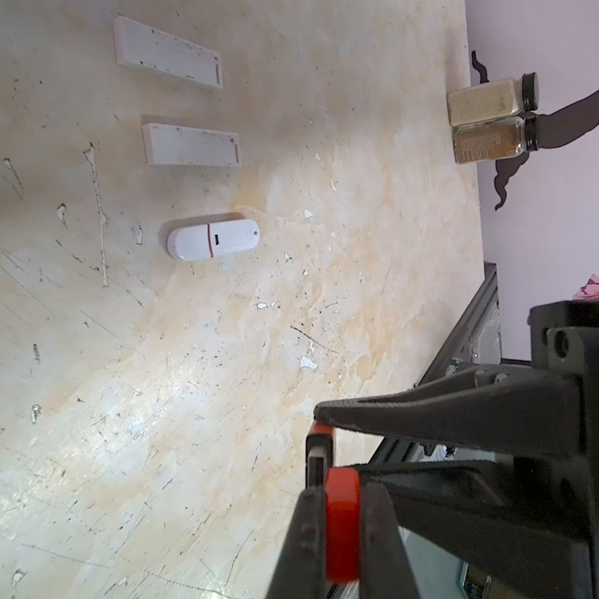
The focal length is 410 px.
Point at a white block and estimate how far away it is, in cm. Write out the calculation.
Location: (151, 49)
Opposite edges: (114, 38), (220, 65)
Size in pixels = √((220 − 114)² + (65 − 38)²) = 109 px
Physical size ≈ 5.5 cm
Distance from the camera = focal length × physical size ÷ size in pixels = 410 × 5.5 ÷ 109 = 20.7 cm
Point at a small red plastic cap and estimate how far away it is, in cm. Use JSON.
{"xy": [341, 488], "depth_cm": 9.0}
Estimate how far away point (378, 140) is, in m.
0.395
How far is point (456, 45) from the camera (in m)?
0.579
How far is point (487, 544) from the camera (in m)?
0.112
